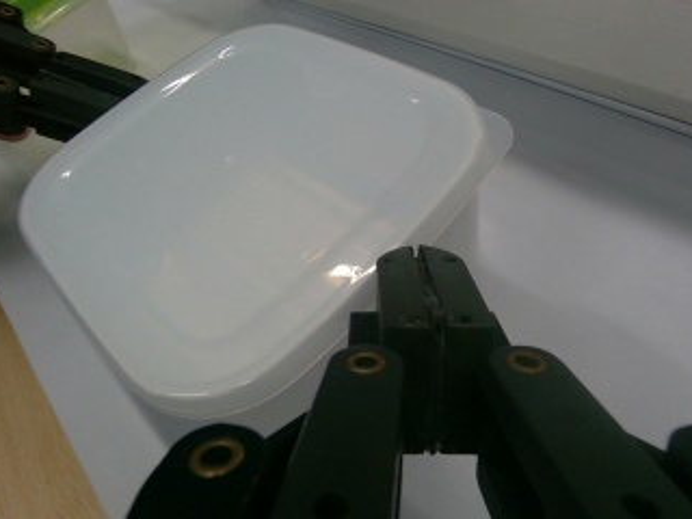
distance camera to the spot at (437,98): 17 cm
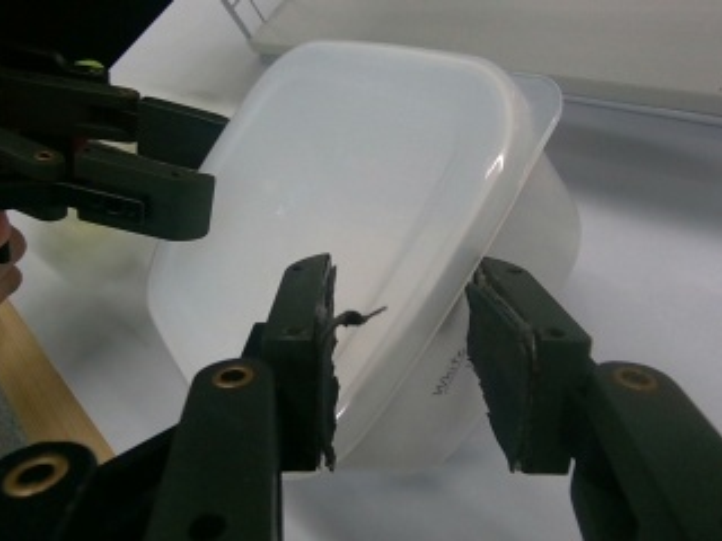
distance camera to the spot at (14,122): 18 cm
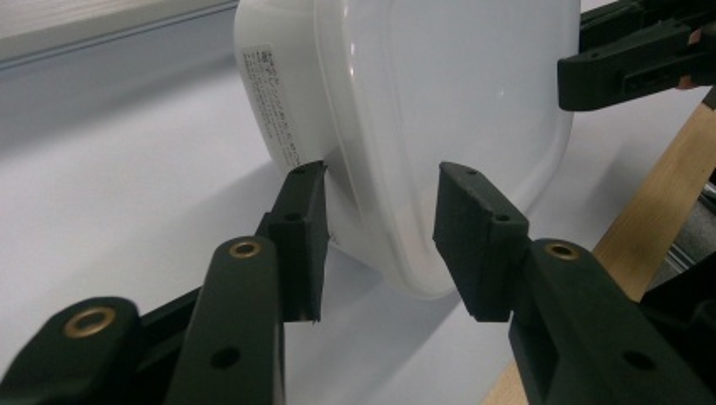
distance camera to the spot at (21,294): 12 cm
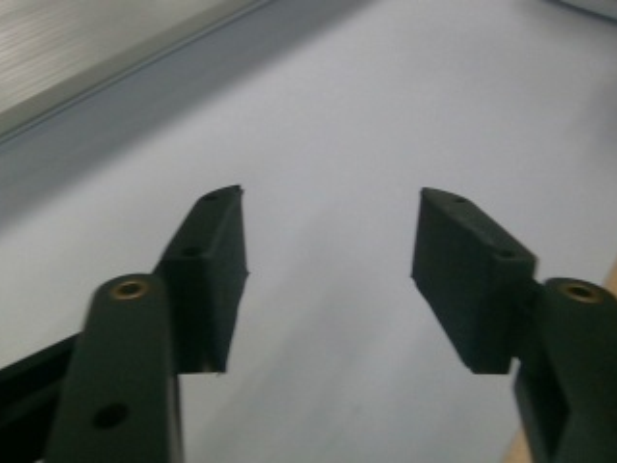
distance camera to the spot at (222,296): 9 cm
